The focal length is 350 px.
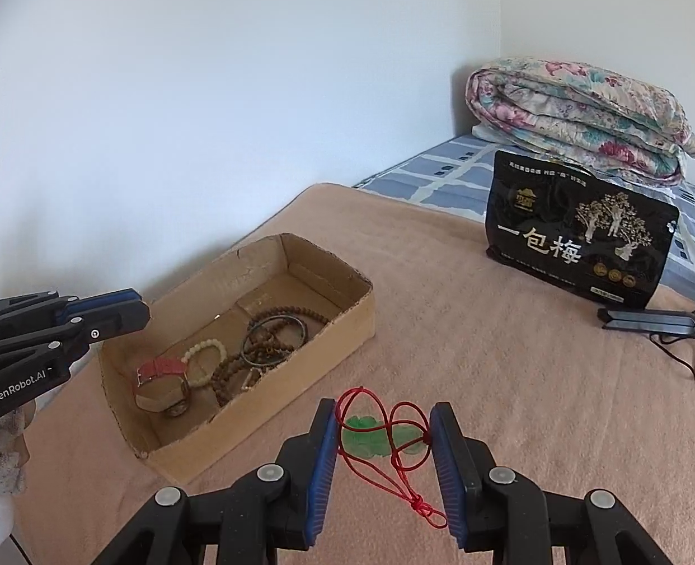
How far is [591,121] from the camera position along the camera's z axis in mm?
728

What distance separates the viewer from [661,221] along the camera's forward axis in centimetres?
25.5

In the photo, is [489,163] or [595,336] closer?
[595,336]

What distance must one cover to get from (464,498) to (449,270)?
385mm

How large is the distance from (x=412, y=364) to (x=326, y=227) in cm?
29.5

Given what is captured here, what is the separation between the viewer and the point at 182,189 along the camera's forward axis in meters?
0.44

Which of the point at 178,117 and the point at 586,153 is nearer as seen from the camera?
the point at 178,117

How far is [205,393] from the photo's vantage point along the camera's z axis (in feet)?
1.00

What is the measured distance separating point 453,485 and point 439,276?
14.30 inches

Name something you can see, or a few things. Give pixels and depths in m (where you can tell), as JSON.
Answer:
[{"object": "pink blanket", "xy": [546, 406], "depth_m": 0.256}, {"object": "red cord", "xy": [378, 437]}]

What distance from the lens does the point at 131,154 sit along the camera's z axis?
36.2cm

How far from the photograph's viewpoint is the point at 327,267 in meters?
0.37

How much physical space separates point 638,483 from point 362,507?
0.24m

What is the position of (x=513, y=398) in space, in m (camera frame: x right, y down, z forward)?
(0.148, 0.101, 0.269)

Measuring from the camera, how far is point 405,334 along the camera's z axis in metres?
0.35

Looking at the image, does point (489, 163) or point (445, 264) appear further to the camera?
point (489, 163)

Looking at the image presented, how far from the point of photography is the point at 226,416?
0.23 metres

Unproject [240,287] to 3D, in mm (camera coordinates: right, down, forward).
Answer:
(-130, 4, 407)
